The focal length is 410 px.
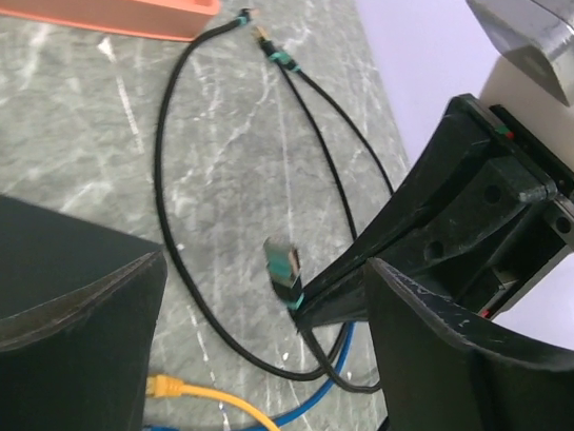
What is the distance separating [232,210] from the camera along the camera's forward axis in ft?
1.21

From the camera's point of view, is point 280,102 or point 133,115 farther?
point 280,102

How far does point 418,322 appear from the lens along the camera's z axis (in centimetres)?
9.0

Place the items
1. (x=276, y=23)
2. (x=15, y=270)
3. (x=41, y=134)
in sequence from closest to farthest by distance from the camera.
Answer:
(x=15, y=270) → (x=41, y=134) → (x=276, y=23)

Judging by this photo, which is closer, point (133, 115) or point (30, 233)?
point (30, 233)

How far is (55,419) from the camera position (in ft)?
0.26

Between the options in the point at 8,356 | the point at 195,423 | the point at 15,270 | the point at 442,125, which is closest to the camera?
the point at 8,356

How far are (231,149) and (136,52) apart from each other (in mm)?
115

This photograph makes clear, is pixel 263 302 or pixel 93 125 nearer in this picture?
pixel 93 125

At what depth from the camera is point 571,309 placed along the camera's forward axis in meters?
0.73

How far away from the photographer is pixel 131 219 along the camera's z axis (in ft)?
0.94

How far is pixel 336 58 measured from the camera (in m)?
0.66

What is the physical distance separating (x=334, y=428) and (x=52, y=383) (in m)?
0.38

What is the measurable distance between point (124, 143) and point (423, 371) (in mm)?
271

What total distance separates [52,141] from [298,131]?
297 millimetres

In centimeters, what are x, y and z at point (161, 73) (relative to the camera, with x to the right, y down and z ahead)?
(-10.6, -12.0, 34.6)

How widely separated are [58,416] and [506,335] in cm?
8.8

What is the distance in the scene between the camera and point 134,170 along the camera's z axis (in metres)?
0.30

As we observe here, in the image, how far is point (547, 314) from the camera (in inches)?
29.79

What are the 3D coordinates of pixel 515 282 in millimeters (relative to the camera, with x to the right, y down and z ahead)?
(101, 30, 182)

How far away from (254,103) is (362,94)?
0.32 metres

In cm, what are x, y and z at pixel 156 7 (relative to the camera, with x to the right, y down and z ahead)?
(-10.0, -15.9, 31.1)

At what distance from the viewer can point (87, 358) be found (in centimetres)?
9.0
